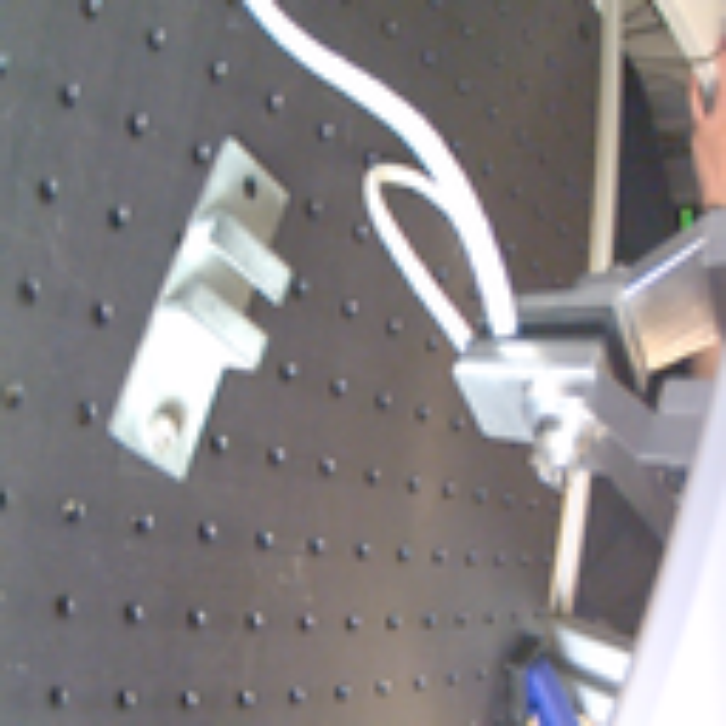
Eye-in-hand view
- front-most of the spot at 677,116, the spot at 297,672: The spot at 297,672
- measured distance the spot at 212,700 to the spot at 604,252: 33 cm
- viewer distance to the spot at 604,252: 39 cm
